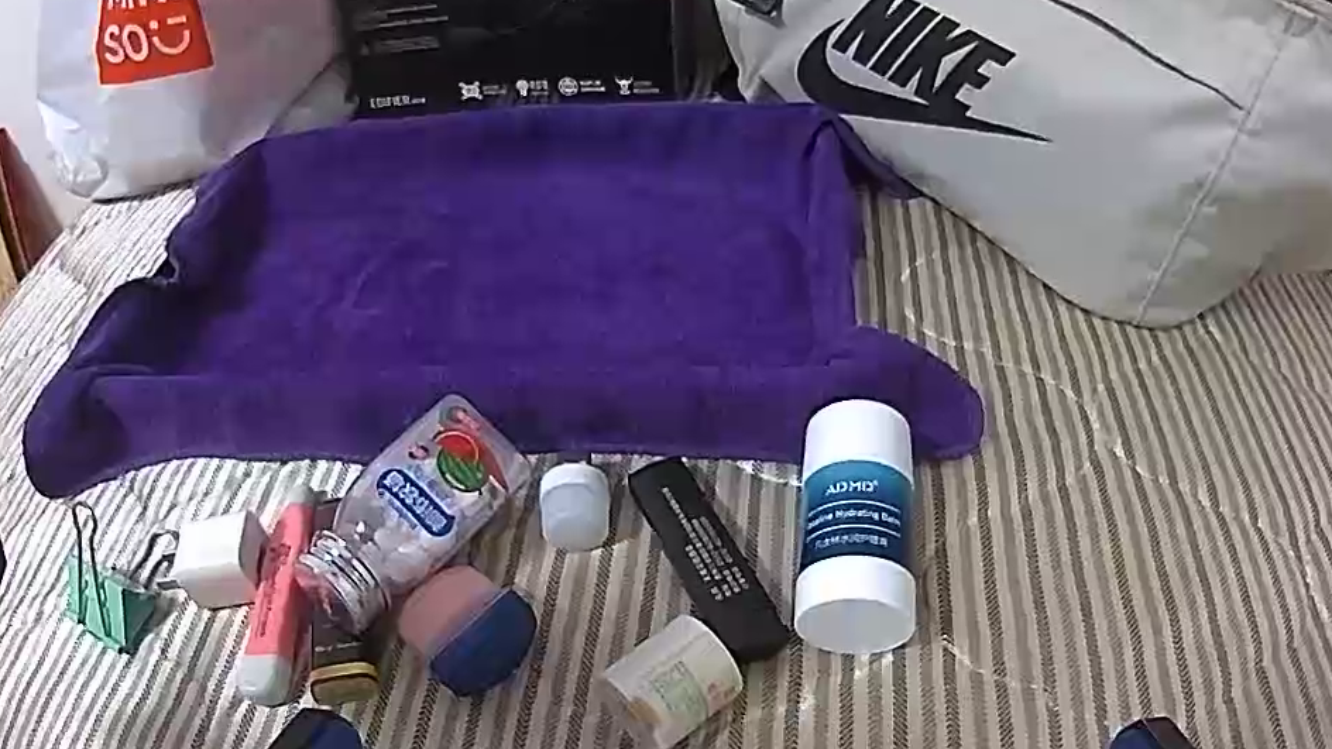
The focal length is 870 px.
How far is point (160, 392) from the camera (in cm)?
29.6
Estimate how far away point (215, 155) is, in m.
0.450
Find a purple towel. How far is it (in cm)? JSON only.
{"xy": [494, 274], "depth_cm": 37.8}
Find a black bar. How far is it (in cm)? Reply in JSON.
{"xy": [709, 559], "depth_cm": 27.2}
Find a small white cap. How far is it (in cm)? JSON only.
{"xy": [574, 502], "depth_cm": 27.6}
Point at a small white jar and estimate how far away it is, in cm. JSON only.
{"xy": [673, 683], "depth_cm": 22.8}
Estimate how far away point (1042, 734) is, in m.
0.241
